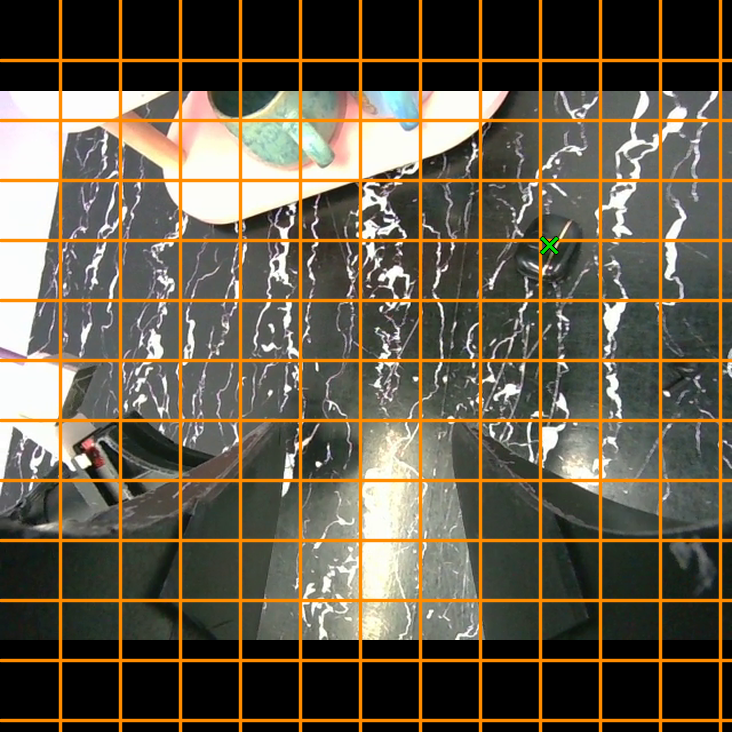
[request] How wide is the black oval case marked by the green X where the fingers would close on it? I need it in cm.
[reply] 4.5 cm
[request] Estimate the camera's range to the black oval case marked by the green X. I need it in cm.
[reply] 35.6 cm
